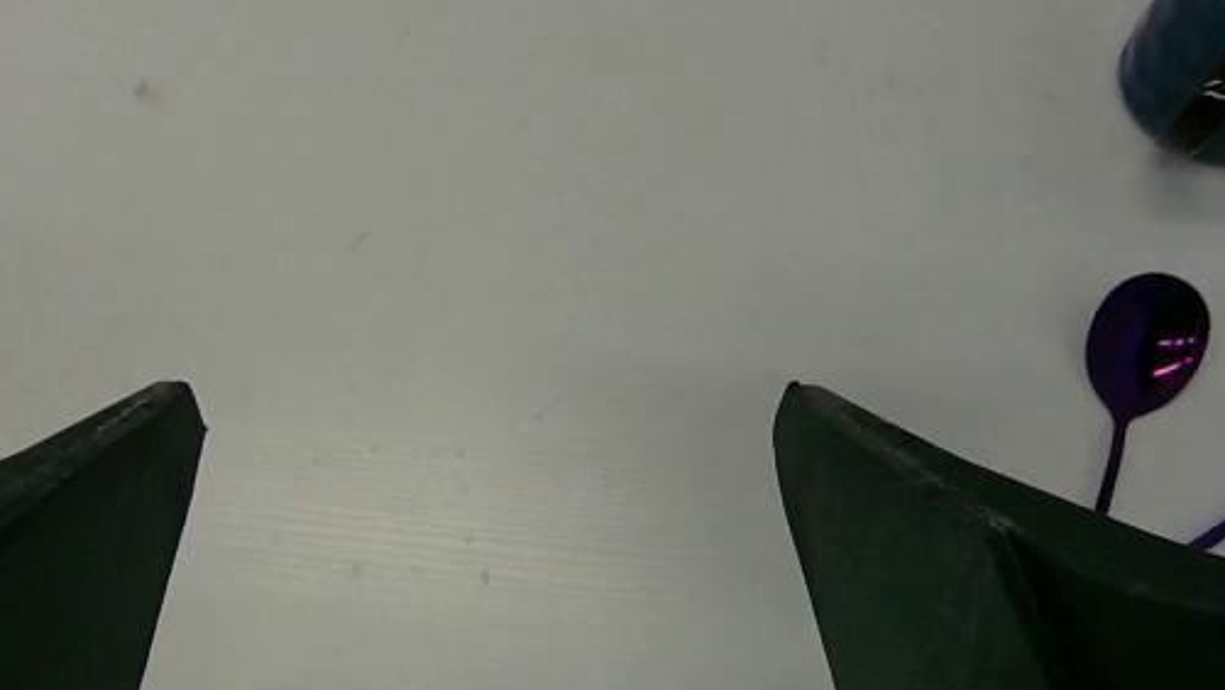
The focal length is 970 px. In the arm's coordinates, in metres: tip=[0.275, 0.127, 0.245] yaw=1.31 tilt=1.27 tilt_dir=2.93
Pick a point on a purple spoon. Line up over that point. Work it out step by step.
Purple spoon: at (1147, 353)
Spot straight below the gripper: (591, 573)
Offset right in the image ≈ 0.209 m
Offset up in the image ≈ 0.072 m
Image right, in the arm's axes = (cos(yaw), sin(yaw)) = (cos(1.31), sin(1.31)) = (0.258, 0.966)
Image up, in the arm's axes = (-sin(yaw), cos(yaw)) = (-0.966, 0.258)
Move = offset right · image right + offset up · image up = 0.209 · (0.258, 0.966) + 0.072 · (-0.966, 0.258) = (-0.016, 0.220) m
New position = tip + move = (0.275, 0.127) + (-0.016, 0.220) = (0.259, 0.347) m
Distance to move = √((-0.016)² + 0.220²) = 0.221 m
Lined up before moving (within 0.02 m)? 0.221 ≥ 0.02, so no
